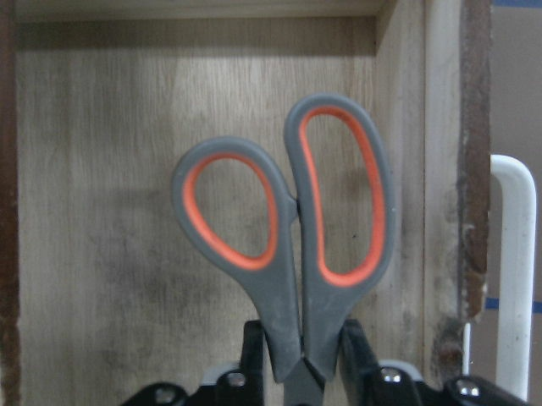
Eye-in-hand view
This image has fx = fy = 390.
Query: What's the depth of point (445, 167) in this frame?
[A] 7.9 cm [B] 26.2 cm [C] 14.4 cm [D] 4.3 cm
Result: C
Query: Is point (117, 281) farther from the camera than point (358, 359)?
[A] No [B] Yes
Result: B
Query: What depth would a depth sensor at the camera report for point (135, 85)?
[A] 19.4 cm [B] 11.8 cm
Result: A
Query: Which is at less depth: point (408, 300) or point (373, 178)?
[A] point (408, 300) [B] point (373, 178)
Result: B
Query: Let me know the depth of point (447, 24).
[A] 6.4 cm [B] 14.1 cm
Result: B
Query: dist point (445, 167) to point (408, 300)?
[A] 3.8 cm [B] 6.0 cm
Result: B
